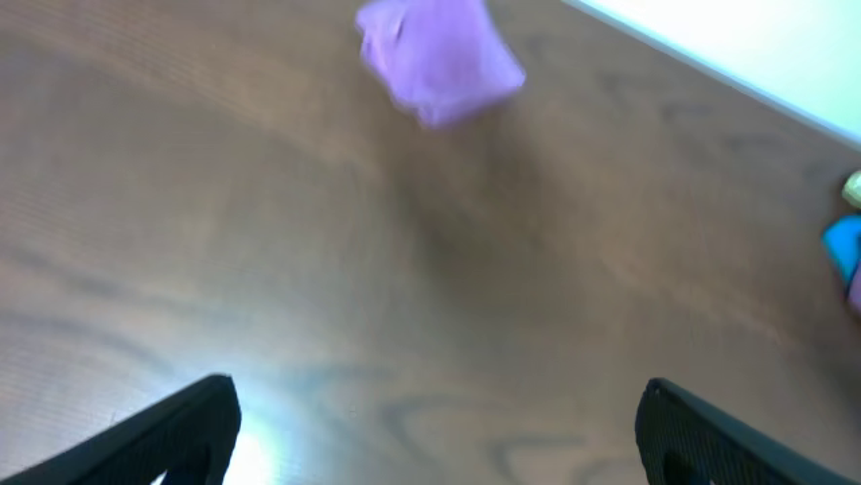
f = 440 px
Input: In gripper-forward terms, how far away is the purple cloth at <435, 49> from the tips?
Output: 444 millimetres
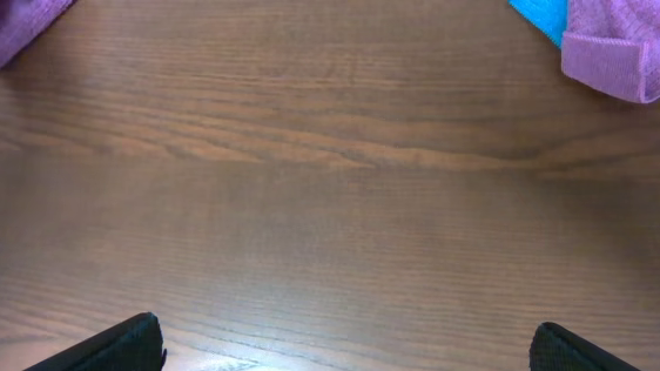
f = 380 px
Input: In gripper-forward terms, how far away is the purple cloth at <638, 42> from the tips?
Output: 258 millimetres
